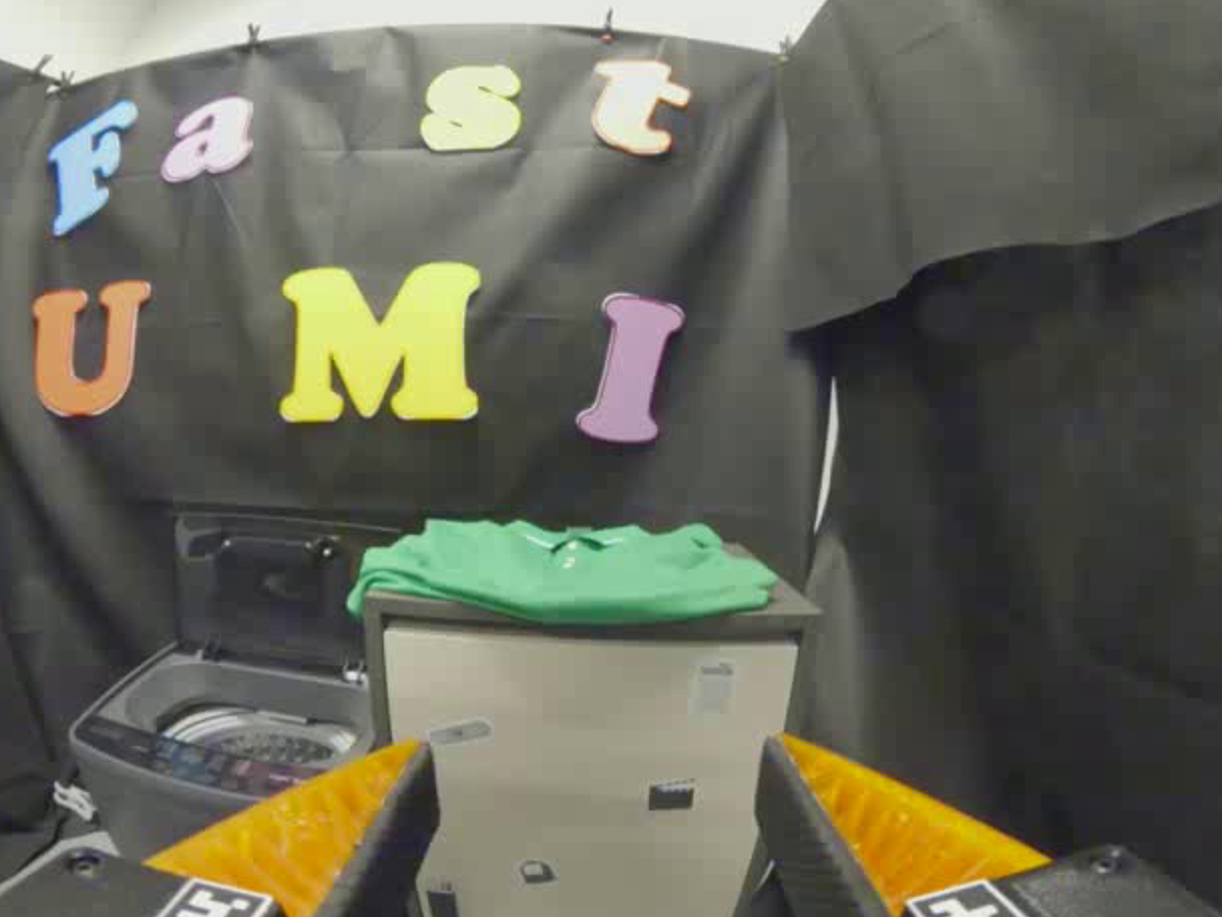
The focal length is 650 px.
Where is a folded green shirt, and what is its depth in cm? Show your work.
Location: (561, 570)
Opposite edges: (361, 569), (779, 576)
Size in the image = sqrt((779 - 361)**2 + (576 - 569)**2) = 418 px
Real size ~ 37.9 cm
Depth = focal length * real size / size in the image = 650 * 37.9 / 418 = 58.9 cm
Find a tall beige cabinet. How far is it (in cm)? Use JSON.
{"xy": [581, 831], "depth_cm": 54.3}
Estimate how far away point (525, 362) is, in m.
1.115
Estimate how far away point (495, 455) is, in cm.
113.0
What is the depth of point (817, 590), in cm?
110.2
